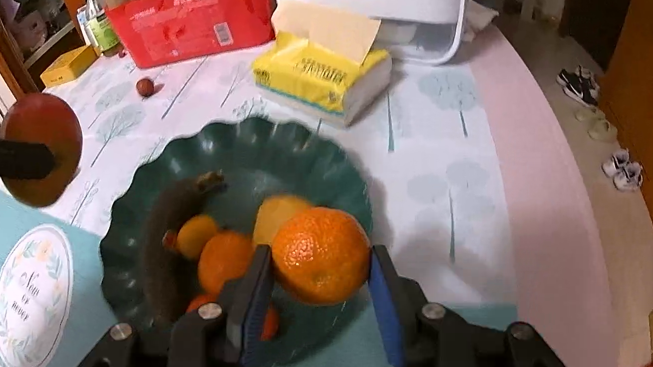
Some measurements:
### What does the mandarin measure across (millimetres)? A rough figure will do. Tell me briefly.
Probably around 37 mm.

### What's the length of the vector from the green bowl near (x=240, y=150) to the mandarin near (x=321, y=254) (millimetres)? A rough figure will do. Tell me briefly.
Close to 212 mm.

